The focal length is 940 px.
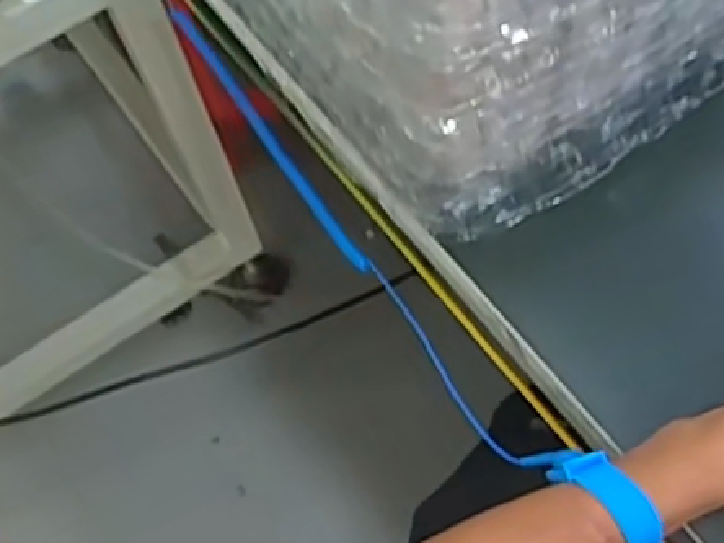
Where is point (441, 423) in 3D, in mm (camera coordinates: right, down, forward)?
(110, 208, 1250)

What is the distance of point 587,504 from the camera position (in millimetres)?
434

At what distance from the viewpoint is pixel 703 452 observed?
0.449m

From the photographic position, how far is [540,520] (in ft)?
1.416

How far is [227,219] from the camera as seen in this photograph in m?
1.201

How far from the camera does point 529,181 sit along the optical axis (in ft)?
1.840

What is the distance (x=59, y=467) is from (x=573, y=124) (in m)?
0.899

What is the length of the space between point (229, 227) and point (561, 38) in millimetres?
782

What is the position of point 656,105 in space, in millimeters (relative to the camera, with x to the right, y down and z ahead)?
(180, -99, 571)

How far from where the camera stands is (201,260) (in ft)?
4.159

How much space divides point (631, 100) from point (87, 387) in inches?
35.21

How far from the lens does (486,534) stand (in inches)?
16.92

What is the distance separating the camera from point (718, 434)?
455 millimetres

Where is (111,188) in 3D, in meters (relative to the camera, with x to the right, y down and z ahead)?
(-0.363, -0.115, 1.451)

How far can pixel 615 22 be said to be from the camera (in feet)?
1.568
